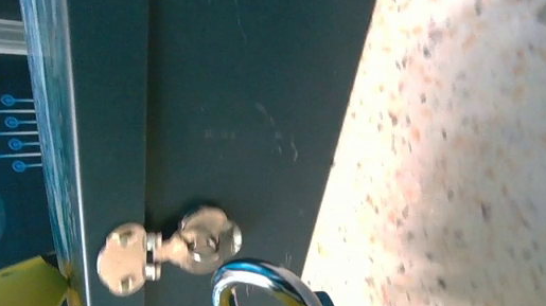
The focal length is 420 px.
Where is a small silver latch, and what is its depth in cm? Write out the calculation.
Position in the image: (133, 256)
Opposite edges: (96, 268), (238, 229)
Apparent size = √((238 - 96)² + (268 - 229)²) = 147 px
Physical size ≈ 3.9 cm
Distance from the camera = focal length · physical size / apparent size = 420 · 3.9 / 147 = 11.1 cm
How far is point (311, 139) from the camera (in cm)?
12.4
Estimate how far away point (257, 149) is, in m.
0.115
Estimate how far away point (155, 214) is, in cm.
10.8
